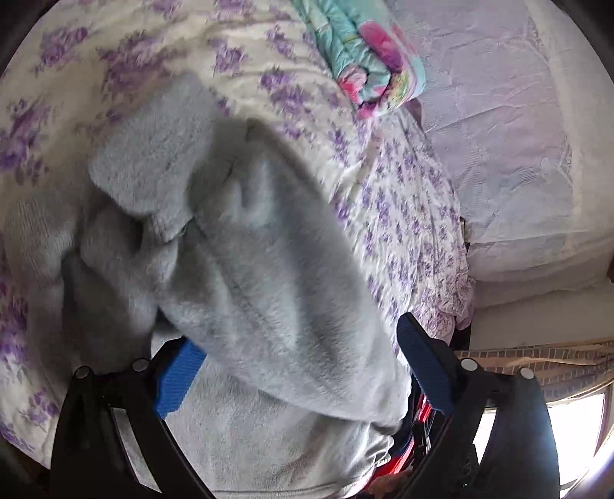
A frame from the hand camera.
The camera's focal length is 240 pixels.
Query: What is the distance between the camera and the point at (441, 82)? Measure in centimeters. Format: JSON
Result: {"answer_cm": 48.9}
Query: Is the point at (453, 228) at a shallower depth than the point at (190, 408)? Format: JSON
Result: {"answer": false}
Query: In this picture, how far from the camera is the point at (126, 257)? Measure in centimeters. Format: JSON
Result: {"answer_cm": 8.2}
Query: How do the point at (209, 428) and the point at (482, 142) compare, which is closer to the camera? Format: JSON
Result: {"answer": "point at (209, 428)"}
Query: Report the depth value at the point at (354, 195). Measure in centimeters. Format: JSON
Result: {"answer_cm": 31.8}
